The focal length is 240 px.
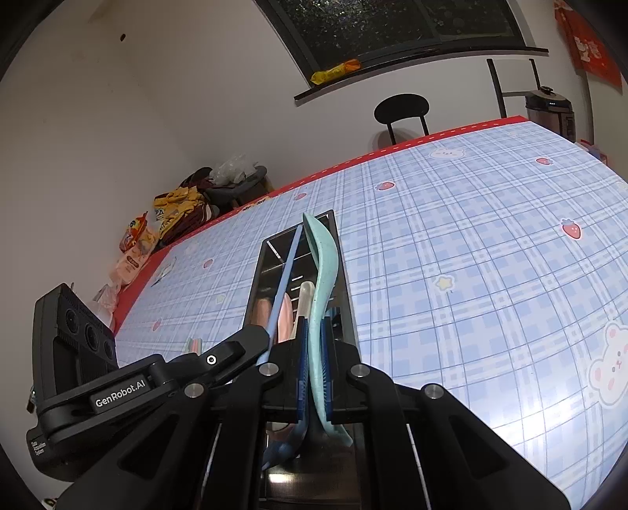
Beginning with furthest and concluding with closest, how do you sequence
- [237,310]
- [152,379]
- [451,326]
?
1. [237,310]
2. [451,326]
3. [152,379]

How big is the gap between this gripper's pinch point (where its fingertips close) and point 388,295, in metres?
0.101

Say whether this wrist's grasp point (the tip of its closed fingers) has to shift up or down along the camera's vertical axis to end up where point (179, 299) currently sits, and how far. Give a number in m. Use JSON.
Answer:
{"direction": "down", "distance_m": 0.035}

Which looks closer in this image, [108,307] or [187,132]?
[108,307]

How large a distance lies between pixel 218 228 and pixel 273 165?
2.634 ft

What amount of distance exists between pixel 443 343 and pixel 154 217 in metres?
1.244

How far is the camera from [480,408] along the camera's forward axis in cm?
10.1

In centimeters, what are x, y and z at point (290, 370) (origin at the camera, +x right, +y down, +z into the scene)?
(-0.8, 4.1, 8.3)

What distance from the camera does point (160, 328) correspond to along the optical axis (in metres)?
0.359

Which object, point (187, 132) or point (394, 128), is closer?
point (394, 128)

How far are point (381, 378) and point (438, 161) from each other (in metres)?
0.373

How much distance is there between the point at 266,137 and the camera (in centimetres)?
115.0

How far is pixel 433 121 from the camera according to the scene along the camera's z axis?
0.960 meters

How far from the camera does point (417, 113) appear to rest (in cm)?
79.3

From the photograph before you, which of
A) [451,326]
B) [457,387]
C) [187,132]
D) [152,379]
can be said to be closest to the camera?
[152,379]

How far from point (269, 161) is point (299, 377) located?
1.317m

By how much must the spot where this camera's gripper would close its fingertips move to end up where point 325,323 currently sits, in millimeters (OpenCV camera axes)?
(5, -6, -14)

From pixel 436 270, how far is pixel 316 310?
133 mm

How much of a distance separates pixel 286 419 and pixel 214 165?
146.8 centimetres

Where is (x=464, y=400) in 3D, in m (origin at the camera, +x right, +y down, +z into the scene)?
(0.096, 0.088, 0.111)

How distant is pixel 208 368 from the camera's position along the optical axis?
4.13 inches

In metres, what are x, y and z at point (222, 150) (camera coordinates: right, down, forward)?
(-0.515, -0.629, 1.212)

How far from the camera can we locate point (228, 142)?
1179 mm

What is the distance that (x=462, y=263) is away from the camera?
187 millimetres

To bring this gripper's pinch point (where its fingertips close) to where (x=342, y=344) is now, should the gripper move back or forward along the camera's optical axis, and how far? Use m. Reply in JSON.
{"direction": "back", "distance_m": 0.032}

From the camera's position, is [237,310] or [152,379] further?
[237,310]

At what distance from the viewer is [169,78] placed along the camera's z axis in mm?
902
